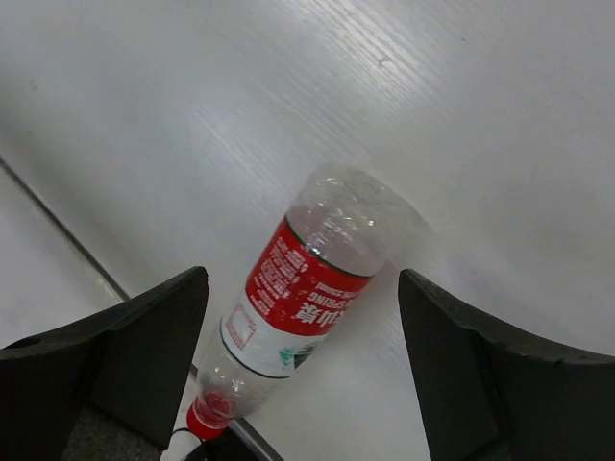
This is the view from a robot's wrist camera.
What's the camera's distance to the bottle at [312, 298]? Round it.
~20 centimeters

